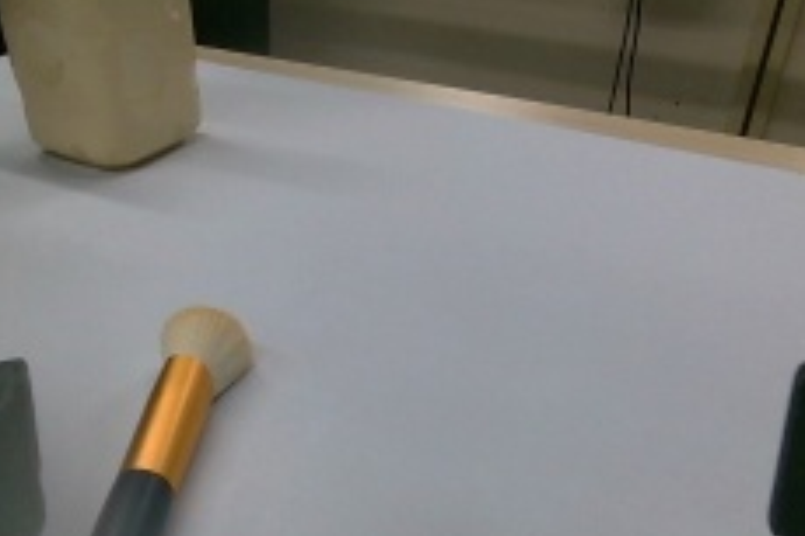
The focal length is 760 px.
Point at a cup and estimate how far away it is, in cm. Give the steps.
Position in the image: (99, 50)
Edge pixels: (12, 67), (190, 28)
Apparent span = √((190 − 12)² + (67 − 28)²) = 182 px
Actual span ≈ 9.7 cm
Distance from the camera = focal length × actual span ÷ apparent span = 760 × 9.7 ÷ 182 = 40.5 cm
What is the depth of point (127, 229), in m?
0.362
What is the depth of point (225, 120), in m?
0.483
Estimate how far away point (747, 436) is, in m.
0.234
